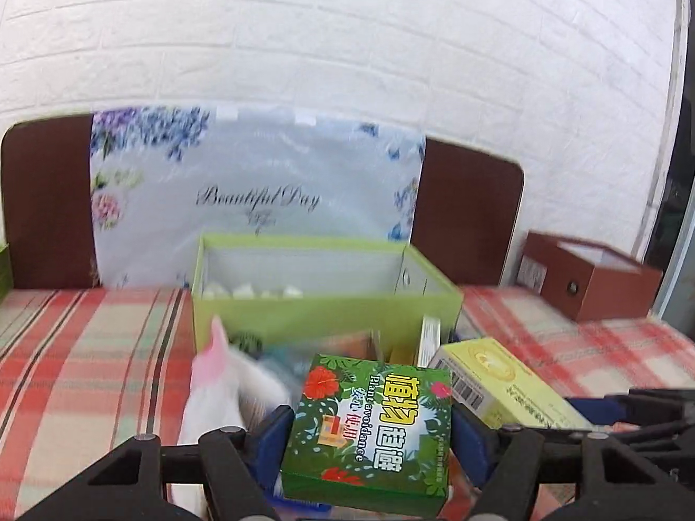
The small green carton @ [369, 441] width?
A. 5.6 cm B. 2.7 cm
A. 5.6 cm
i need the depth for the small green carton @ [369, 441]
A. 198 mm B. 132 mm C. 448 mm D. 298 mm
B. 132 mm
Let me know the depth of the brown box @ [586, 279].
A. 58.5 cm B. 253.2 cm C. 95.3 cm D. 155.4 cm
A. 58.5 cm
